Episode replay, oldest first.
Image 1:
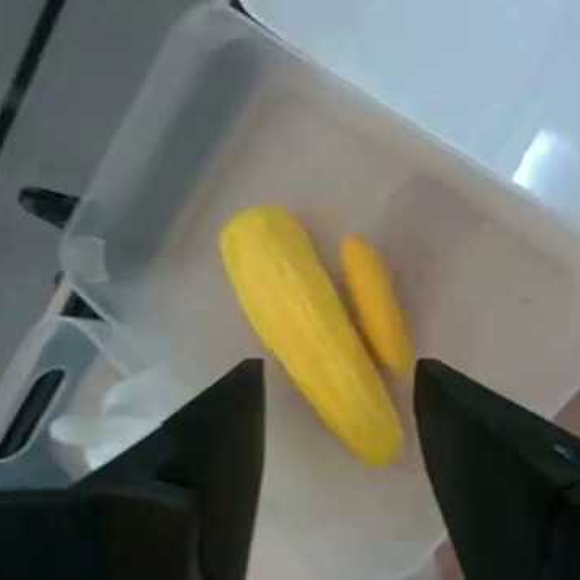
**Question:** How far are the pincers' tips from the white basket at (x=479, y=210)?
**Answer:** 136 mm

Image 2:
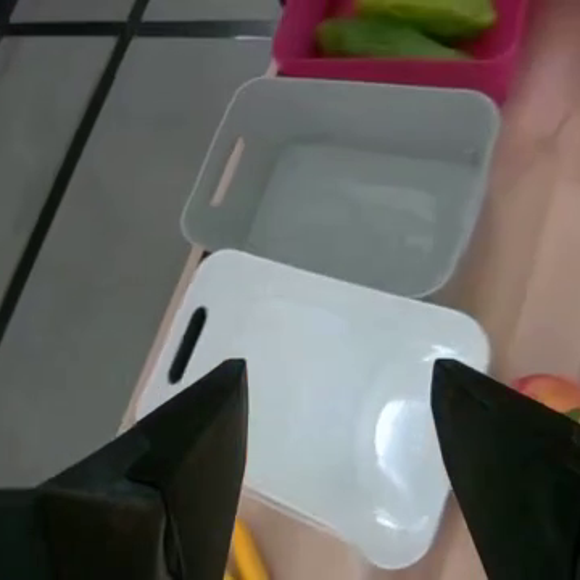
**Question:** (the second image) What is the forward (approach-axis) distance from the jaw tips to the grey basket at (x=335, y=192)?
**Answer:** 333 mm

